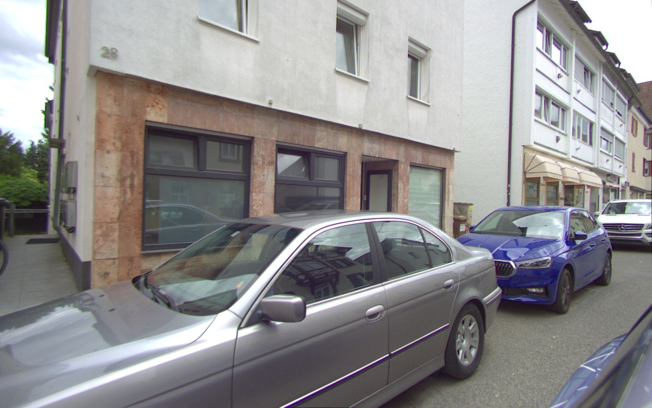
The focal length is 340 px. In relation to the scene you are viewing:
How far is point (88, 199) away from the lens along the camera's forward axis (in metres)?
4.44

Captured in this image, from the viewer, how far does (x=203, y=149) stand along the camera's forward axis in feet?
17.2

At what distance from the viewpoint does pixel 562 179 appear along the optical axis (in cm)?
1383

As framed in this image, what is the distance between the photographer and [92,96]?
14.6 ft

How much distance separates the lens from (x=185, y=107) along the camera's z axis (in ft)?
16.2

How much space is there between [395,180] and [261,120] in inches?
153

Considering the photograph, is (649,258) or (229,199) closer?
(229,199)

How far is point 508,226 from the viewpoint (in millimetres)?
6747

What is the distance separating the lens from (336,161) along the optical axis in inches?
280

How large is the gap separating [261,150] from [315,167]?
1.27 m

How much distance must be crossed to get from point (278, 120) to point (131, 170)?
252 centimetres

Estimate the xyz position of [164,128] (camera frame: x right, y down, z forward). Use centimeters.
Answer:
(-227, -100, 487)

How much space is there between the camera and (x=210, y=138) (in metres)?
5.36

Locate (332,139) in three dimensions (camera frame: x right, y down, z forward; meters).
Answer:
(0.22, -1.18, 6.80)

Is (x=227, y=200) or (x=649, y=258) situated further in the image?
(x=649, y=258)

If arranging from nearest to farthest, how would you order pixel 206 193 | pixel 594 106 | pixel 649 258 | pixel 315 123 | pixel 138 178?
pixel 138 178 → pixel 206 193 → pixel 315 123 → pixel 649 258 → pixel 594 106

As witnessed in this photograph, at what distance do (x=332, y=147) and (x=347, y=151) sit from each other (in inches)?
17.3

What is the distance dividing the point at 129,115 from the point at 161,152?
0.64 metres

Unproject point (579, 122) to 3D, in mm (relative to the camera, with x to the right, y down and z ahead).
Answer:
(13024, -3758, 17022)

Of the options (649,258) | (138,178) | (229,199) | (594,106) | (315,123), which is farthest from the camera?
(594,106)

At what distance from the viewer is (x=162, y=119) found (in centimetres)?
475

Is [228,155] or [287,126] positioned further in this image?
[287,126]

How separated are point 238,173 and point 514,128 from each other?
39.2 feet
